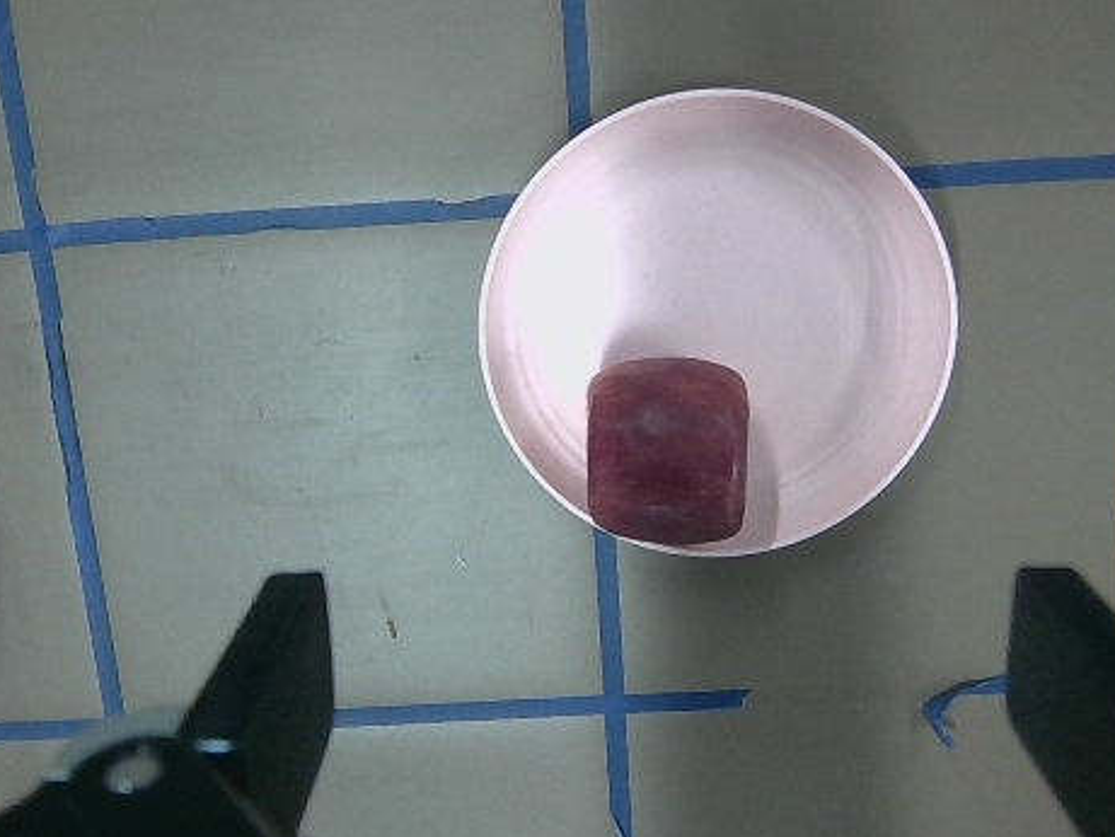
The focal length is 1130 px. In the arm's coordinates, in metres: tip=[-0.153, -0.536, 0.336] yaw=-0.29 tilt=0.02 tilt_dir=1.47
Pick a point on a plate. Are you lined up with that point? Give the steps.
Plate: pixel (729, 228)
Spot straight below the gripper: (633, 271)
Error right in the picture ≈ 0.040 m
Error up in the picture ≈ 0.018 m
Picture right, in the arm's axes = (cos(yaw), sin(yaw)) = (cos(-0.29), sin(-0.29)) = (0.958, -0.286)
Picture up, in the arm's axes = (-sin(yaw), cos(yaw)) = (0.286, 0.958)
Move = error right · picture right + error up · picture up = 0.040 · (0.958, -0.286) + 0.018 · (0.286, 0.958) = (0.043, 0.006) m
New position = tip + move = (-0.153, -0.536) + (0.043, 0.006) = (-0.110, -0.530) m
Distance to move = √(0.043² + 0.006²) = 0.043 m
Lined up (within 0.02 m)? 0.043 ≥ 0.02, so no
